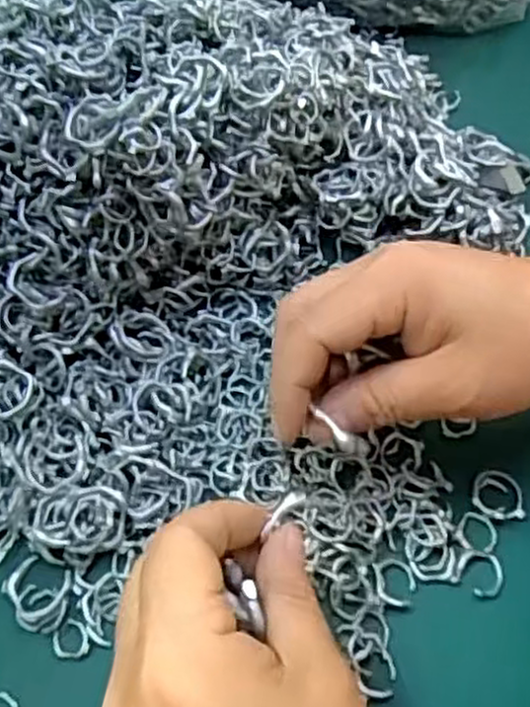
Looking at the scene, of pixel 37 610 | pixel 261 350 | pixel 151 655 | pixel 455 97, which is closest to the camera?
pixel 151 655

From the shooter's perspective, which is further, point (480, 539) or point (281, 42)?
point (281, 42)

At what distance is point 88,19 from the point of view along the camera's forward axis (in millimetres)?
340

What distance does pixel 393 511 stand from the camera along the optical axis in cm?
31.7

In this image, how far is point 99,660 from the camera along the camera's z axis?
0.292 metres

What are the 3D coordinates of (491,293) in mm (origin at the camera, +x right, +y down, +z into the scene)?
(75, -21, 251)

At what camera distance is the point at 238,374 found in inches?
13.69

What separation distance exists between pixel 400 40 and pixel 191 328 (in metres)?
0.254

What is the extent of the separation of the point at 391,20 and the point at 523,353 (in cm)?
29.7

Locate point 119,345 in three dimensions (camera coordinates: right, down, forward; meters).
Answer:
(-0.067, -0.004, 0.339)

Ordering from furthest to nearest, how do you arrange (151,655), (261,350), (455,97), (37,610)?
1. (455,97)
2. (261,350)
3. (37,610)
4. (151,655)

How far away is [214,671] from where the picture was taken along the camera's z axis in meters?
0.197

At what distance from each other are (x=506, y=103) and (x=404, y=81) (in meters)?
0.106

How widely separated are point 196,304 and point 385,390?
0.127 metres

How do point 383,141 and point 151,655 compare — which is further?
point 383,141

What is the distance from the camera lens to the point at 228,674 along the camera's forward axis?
0.647 ft

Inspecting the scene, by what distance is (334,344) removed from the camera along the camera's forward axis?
0.835 ft

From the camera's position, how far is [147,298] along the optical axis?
0.350 m

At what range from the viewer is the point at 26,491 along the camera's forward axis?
1.008ft

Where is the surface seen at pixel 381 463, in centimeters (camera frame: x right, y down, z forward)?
(4.9, 4.6, 32.7)

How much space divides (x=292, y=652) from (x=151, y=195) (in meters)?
0.183

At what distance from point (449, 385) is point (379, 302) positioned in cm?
3.6
